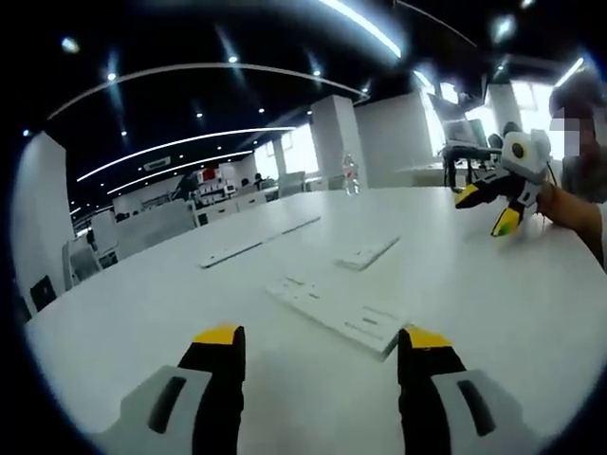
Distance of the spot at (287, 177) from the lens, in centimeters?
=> 253 centimeters
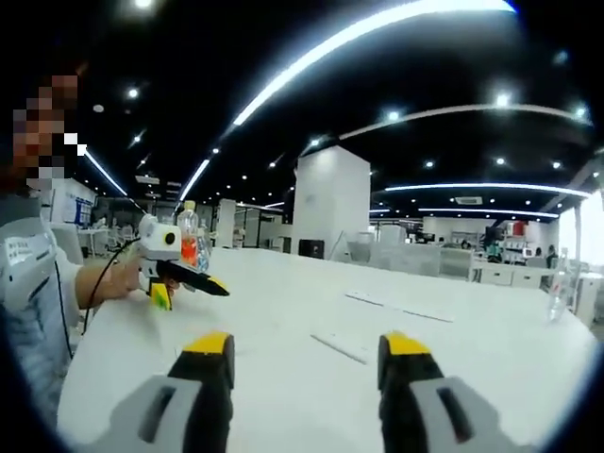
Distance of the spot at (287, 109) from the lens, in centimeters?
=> 242 centimeters
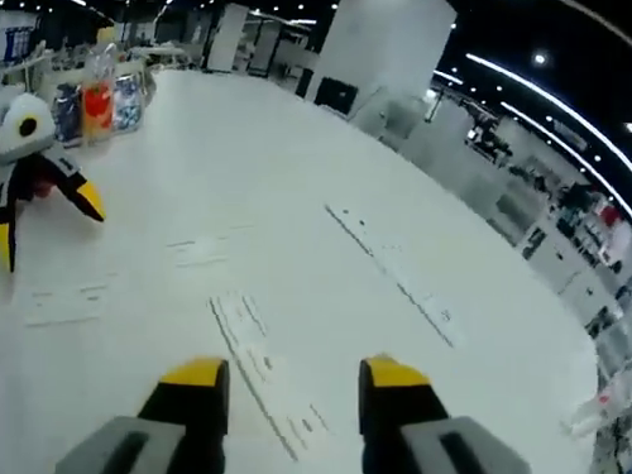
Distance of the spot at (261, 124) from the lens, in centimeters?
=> 70 centimeters
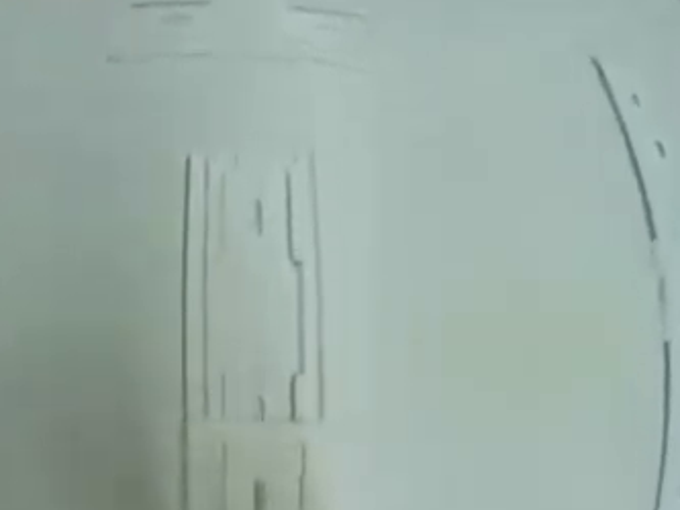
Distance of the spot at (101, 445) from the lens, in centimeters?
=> 10 centimeters
